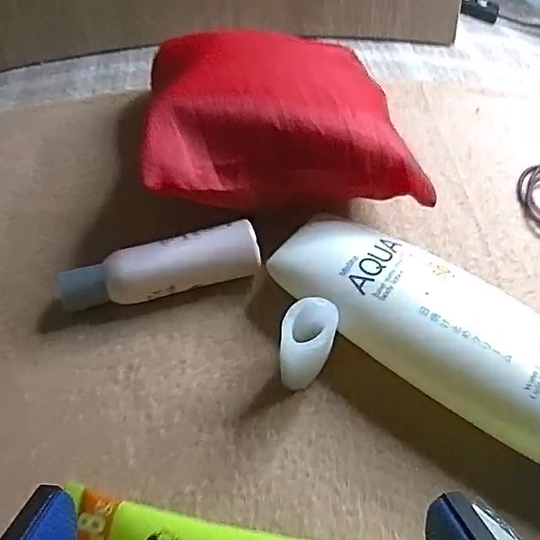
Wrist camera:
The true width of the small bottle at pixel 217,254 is 1.9 cm.
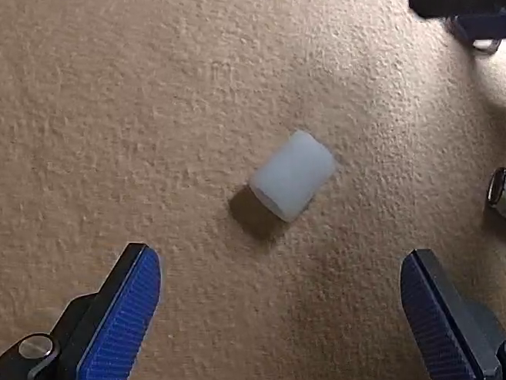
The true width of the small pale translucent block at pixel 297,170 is 2.1 cm.
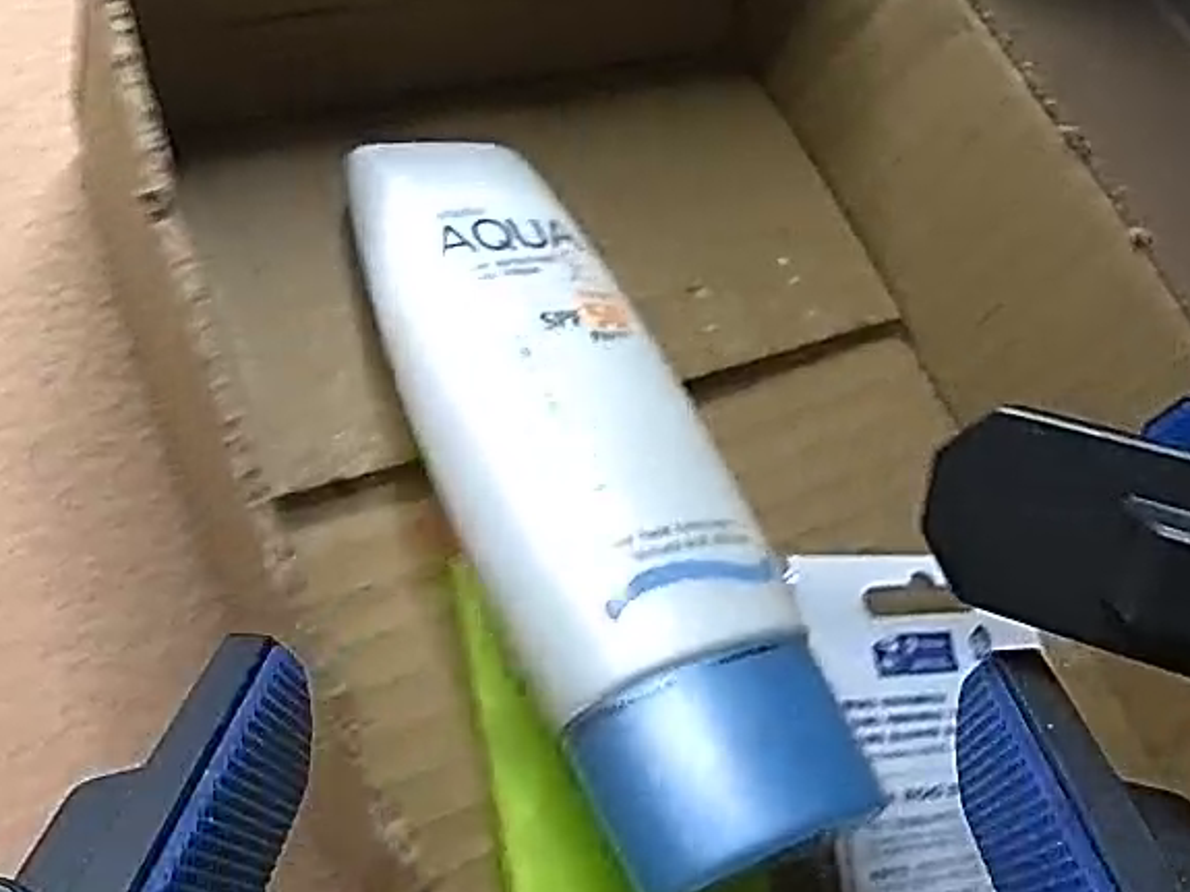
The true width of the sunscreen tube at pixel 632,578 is 4.2 cm.
